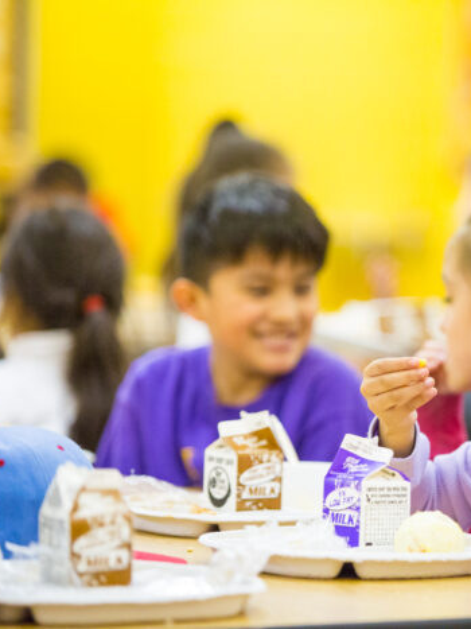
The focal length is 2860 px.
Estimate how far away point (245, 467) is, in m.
2.901
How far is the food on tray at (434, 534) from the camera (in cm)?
264.7
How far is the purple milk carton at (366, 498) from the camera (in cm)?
270.4
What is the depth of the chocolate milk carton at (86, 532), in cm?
245.8
